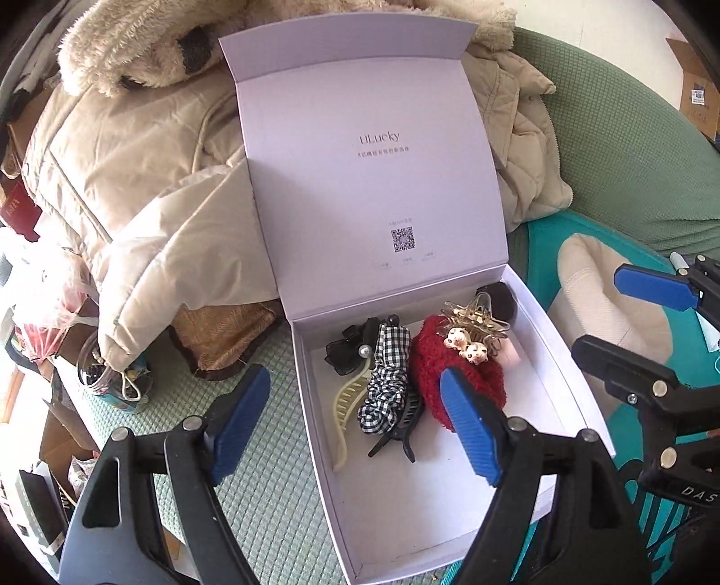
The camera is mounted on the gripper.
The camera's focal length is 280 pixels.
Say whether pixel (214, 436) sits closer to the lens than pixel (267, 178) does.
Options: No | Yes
Yes
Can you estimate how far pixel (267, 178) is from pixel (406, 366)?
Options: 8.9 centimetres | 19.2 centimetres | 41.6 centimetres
19.2 centimetres
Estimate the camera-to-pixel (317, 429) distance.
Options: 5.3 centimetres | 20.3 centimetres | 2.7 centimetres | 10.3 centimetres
20.3 centimetres
